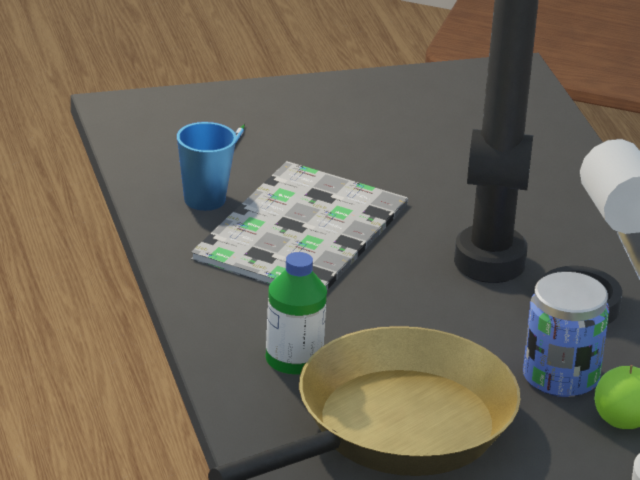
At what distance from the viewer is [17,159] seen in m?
4.922

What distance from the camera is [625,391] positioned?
277.7 cm

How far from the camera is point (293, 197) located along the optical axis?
3.173 metres

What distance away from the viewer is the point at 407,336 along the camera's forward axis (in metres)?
2.881

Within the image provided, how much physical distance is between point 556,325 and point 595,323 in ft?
0.143

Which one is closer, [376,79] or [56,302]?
[376,79]

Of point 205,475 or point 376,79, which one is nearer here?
point 376,79

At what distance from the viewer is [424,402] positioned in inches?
111.51

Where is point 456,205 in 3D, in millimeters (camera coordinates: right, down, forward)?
(170, -43, 3197)

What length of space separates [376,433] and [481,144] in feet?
1.304

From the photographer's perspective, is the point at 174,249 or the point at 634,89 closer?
the point at 174,249

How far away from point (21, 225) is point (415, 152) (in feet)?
5.162

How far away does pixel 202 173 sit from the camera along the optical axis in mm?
3120

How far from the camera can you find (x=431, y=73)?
3.485 meters

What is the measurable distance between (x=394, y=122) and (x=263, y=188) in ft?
0.855

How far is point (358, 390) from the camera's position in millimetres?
2845

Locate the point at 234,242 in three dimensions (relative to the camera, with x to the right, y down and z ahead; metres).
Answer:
(-0.103, 0.003, 3.079)
